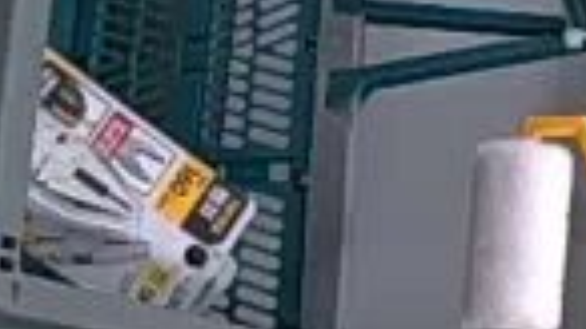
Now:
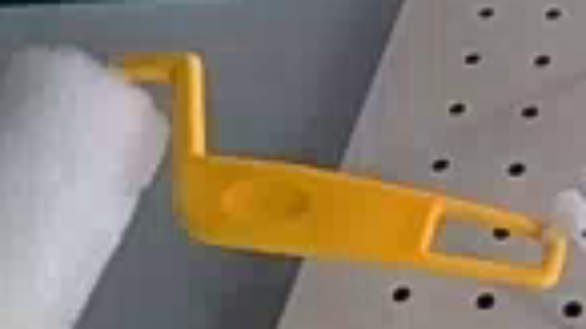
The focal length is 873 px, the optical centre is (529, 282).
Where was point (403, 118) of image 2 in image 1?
out of view
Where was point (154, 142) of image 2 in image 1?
[570, 174]
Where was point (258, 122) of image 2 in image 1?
hidden
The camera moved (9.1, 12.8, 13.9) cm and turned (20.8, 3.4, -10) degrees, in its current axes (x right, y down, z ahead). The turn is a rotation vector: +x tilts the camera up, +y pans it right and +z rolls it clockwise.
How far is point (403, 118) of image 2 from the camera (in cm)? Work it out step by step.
Match in image 1: out of view, so can't triangulate
Estimated depth ≈ 33.8 cm
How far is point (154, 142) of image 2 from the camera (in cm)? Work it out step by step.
Match in image 1: (570, 174)
Lens distortion: small
With the camera's turn undone = (570, 174) rotated by (-20.8, -3.4, 10) degrees = (508, 498)
Disparity in y = 498 - 142 = 356 px
Pixels from centre = 498 - 282 = 216 px
Depth = (focal length · move down - pixels from centre · move ahead) / disparity = (873 · 12.8 - 216 · 13.9) / 356 = (11174.4 - 3002.4) / 356 = 8172 / 356 = 23.0 cm
